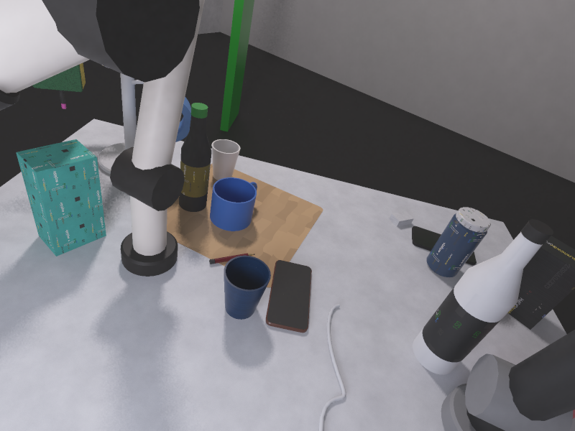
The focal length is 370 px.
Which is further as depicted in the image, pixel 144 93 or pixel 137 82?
pixel 137 82

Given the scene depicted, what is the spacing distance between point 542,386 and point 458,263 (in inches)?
15.05

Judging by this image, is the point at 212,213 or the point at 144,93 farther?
the point at 212,213

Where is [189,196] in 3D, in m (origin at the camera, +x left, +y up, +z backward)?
(0.207, 0.040, -0.777)

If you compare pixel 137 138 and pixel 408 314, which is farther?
pixel 408 314

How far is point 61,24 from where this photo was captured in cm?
17.9

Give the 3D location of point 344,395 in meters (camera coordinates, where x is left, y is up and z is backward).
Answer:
(-0.085, -0.269, -0.549)

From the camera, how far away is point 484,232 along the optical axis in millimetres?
740

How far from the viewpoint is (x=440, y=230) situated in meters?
0.955

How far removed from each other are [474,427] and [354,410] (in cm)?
16.7

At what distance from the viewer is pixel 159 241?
0.629m

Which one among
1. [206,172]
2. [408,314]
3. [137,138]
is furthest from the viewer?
[206,172]

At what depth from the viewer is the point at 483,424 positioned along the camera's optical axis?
0.509 metres

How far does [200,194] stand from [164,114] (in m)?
0.290

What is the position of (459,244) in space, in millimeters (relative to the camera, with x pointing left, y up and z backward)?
(-353, -60, -755)

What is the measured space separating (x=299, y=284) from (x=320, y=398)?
20.9cm

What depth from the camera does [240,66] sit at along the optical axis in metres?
2.431

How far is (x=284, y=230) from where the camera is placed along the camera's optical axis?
820mm

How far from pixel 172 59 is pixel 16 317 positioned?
521mm

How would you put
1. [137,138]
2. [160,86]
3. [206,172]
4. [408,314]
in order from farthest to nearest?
[206,172]
[408,314]
[137,138]
[160,86]

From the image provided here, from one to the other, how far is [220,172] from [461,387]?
657mm

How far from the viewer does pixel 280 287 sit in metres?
0.680

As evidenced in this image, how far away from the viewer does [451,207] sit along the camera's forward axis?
2.421 meters
